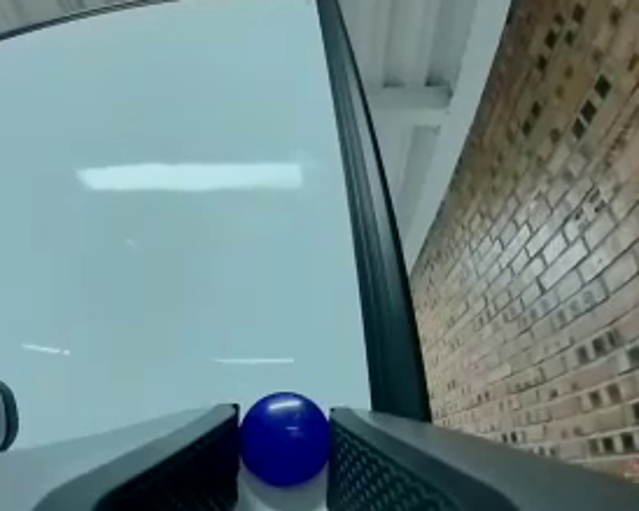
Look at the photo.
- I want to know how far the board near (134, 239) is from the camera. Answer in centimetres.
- 14.8cm.
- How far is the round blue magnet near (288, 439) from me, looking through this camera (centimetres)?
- 10.6cm.
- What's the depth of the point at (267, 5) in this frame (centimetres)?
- 28.3cm.
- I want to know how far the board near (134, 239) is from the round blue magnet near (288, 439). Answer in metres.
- 0.109m.
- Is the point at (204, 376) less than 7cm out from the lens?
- No.
